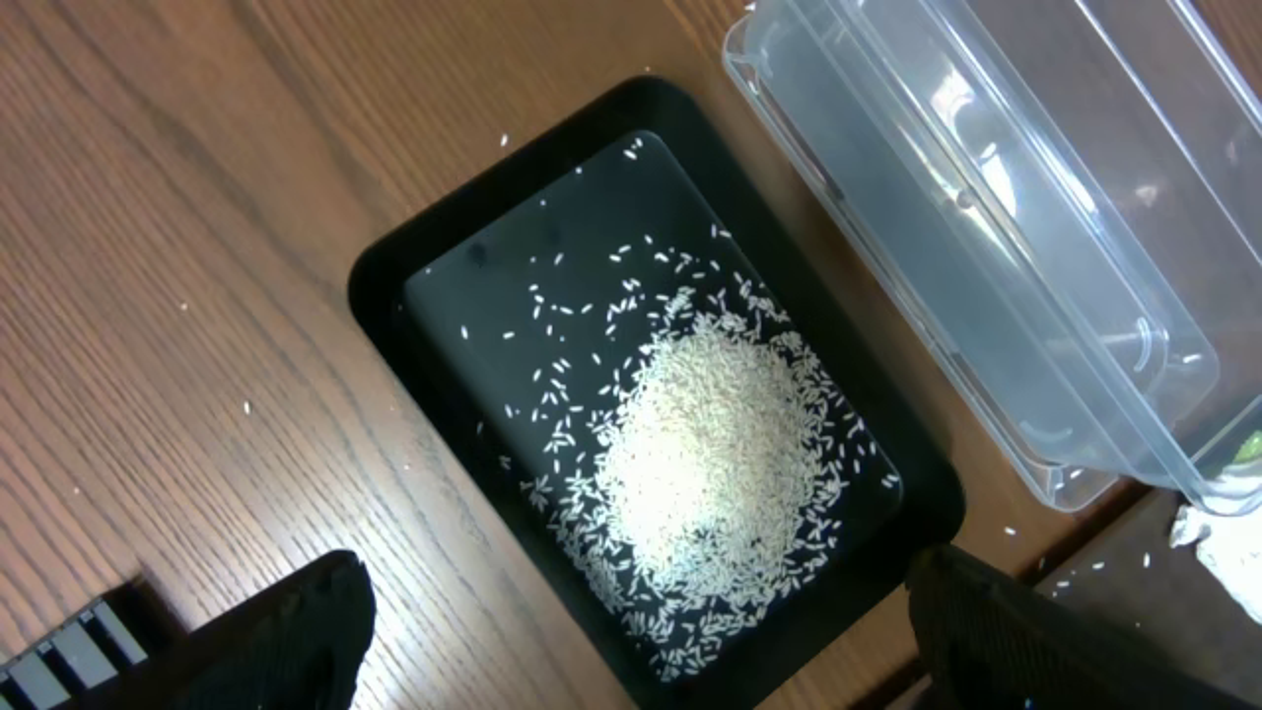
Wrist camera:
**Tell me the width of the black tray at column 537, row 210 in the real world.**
About 19.7 cm.

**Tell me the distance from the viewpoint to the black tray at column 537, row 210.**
Estimated at 33.0 cm.

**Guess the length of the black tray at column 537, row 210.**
29.1 cm.

